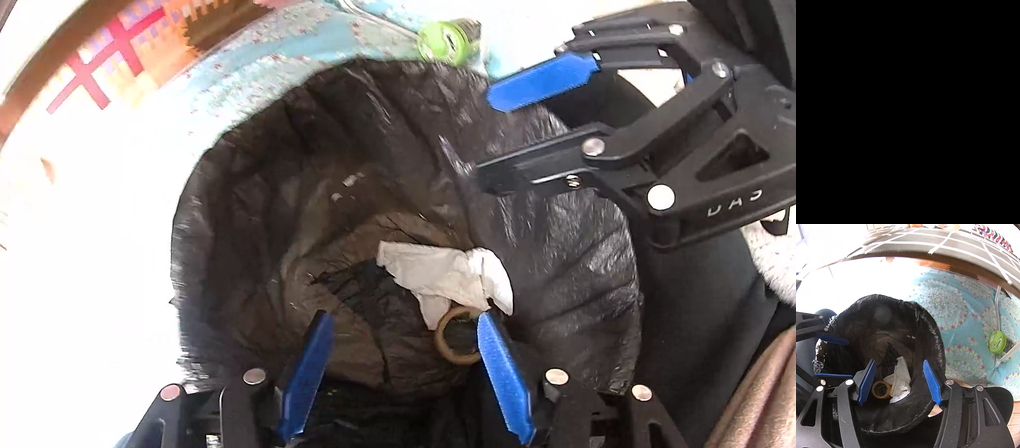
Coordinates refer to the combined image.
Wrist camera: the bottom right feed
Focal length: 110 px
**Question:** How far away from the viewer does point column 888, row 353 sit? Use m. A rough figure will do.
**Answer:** Approximately 0.27 m.

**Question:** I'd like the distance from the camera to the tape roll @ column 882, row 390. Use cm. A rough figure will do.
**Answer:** Roughly 23 cm.

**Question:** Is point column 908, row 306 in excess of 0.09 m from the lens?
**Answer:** yep

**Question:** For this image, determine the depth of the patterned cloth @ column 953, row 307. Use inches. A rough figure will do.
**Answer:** It's about 13 in away.

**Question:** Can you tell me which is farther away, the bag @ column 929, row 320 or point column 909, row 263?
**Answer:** Point column 909, row 263.

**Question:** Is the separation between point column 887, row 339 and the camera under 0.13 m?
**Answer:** nope

